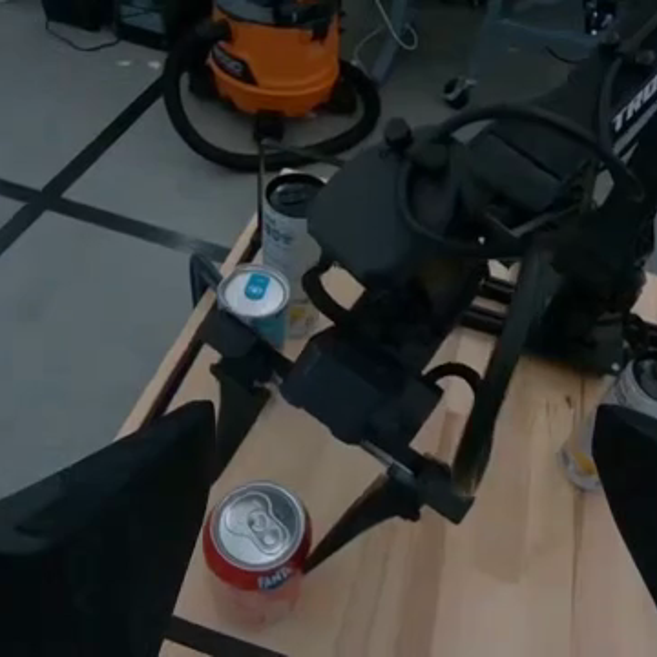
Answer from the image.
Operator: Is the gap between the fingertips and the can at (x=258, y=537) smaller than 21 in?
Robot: yes
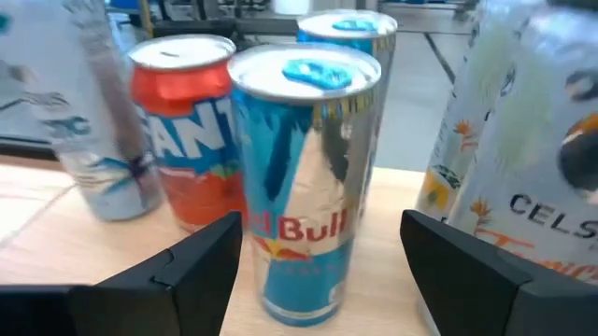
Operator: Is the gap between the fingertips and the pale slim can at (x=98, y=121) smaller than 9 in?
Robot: yes
